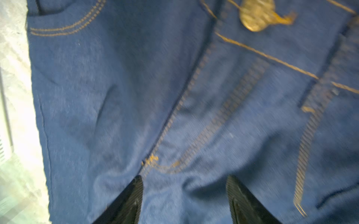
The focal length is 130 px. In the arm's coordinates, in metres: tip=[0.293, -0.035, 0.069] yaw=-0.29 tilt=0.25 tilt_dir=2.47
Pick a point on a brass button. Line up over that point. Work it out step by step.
Brass button: pixel (256, 13)
Spot straight below the gripper: (192, 140)
Error right in the image ≈ 0.043 m
Error up in the image ≈ 0.111 m
Image right, in the arm's axes = (cos(yaw), sin(yaw)) = (cos(-0.29), sin(-0.29)) = (0.958, -0.286)
Image up, in the arm's axes = (-sin(yaw), cos(yaw)) = (0.286, 0.958)
Move = error right * image right + error up * image up = 0.043 * (0.958, -0.286) + 0.111 * (0.286, 0.958) = (0.073, 0.094) m
New position = tip + move = (0.293, -0.035) + (0.073, 0.094) = (0.366, 0.059) m
Length of the move = sqrt(0.073^2 + 0.094^2) = 0.119 m
Lined up before the move (within 0.02 m)? 0.119 >= 0.02, so no
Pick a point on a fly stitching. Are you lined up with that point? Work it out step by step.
Fly stitching: pixel (151, 160)
Spot straight below the gripper: (192, 140)
Error right in the image ≈ -0.055 m
Error up in the image ≈ -0.039 m
Image right, in the arm's axes = (cos(yaw), sin(yaw)) = (cos(-0.29), sin(-0.29)) = (0.958, -0.286)
Image up, in the arm's axes = (-sin(yaw), cos(yaw)) = (0.286, 0.958)
Move = error right * image right + error up * image up = -0.055 * (0.958, -0.286) + (-0.039) * (0.286, 0.958) = (-0.064, -0.022) m
New position = tip + move = (0.293, -0.035) + (-0.064, -0.022) = (0.229, -0.057) m
Length of the move = sqrt((-0.064)^2 + (-0.022)^2) = 0.068 m
Lined up (within 0.02 m)? 0.068 >= 0.02, so no
